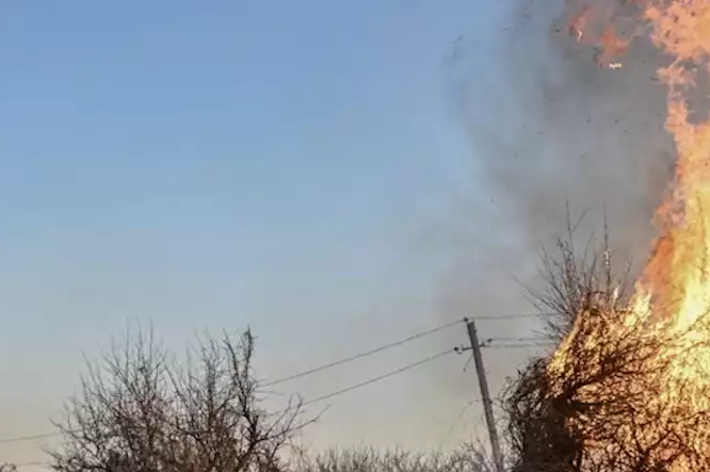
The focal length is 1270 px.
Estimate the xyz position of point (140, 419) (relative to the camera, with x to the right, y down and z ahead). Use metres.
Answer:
(-4.75, 4.07, 28.12)

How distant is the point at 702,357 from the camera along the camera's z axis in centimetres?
1774

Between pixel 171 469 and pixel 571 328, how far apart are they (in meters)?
11.8

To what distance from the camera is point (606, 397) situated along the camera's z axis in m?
17.7

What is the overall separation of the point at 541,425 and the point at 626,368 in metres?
1.49

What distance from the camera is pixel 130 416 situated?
92.4 feet

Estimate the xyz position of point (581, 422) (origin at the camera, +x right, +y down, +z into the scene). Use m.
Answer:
(3.23, 2.66, 17.79)

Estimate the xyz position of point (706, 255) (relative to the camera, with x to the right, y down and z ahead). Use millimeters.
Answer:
(5224, 282, 18625)

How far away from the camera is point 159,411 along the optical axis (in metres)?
28.0

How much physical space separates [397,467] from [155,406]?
24858 mm

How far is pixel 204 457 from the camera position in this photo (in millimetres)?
27108

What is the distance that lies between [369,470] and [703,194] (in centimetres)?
3287

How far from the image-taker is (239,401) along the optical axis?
2797cm

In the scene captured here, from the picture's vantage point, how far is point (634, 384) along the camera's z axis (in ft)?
58.1

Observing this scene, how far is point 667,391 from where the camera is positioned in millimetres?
17576

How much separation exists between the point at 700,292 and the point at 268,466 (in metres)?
12.1

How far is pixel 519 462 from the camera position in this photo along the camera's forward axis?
18310 millimetres
